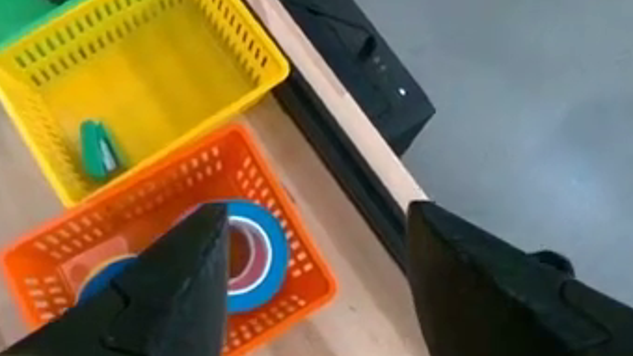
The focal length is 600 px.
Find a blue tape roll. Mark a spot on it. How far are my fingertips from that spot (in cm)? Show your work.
Where the fingertips would meet: at (328, 225), depth: about 10.9 cm
Blue tape roll: at (250, 220), depth: about 34.0 cm
Forward = object depth - fingertip depth = 34.0 - 10.9 = 23.1 cm
Right of the fingertips: about -2.1 cm
Down from the fingertips: about 3.7 cm
Distance = sqrt(forward^2 + right^2 + down^2) = sqrt(23.1^2 + (-2.1)^2 + 3.7^2) = 23.5 cm
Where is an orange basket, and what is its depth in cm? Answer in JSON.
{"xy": [213, 170], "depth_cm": 38.3}
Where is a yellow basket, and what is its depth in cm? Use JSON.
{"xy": [155, 62], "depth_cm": 42.1}
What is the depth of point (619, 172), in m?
1.305
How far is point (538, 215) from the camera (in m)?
1.266
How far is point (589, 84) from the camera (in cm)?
136.7
